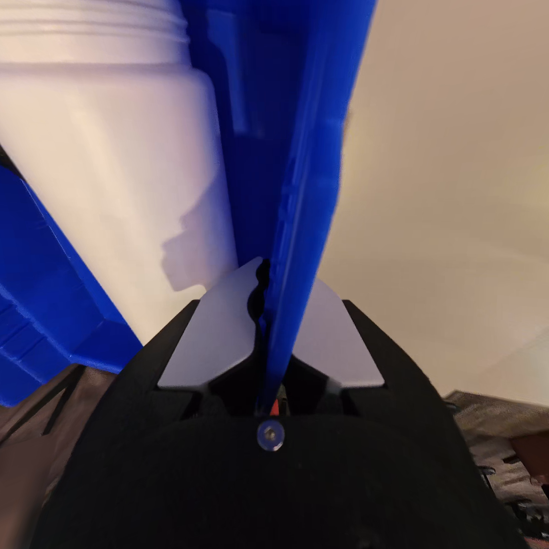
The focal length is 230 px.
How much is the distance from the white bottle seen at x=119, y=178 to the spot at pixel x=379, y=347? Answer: Roughly 100 millimeters.
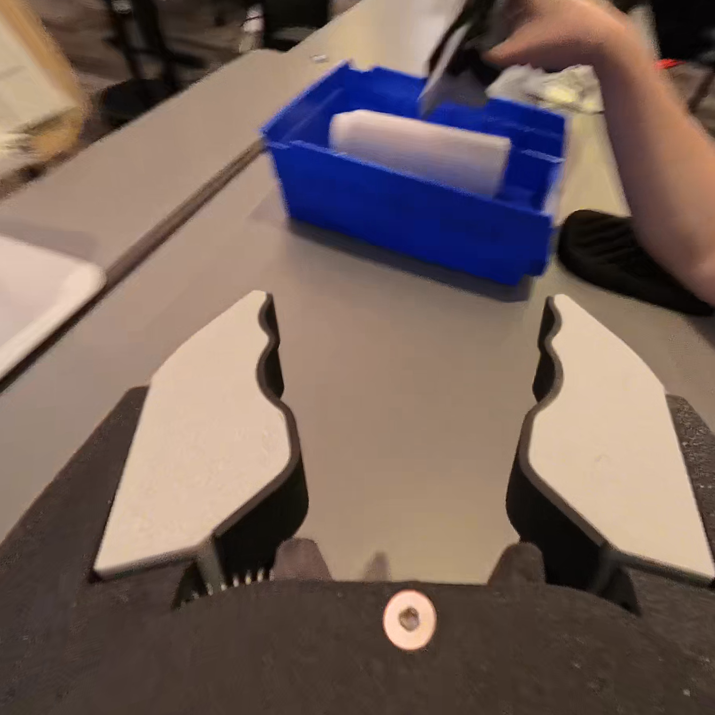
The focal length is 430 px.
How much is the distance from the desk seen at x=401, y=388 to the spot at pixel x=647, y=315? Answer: Roughly 280 millimeters.
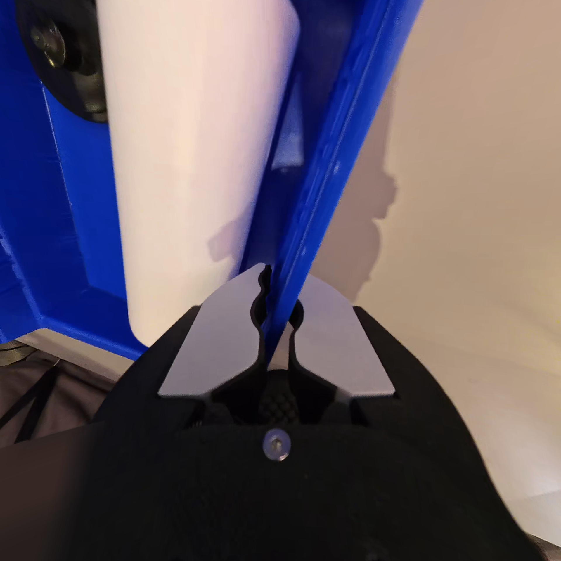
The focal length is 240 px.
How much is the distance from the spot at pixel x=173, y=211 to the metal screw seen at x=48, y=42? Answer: Roughly 102 millimeters.
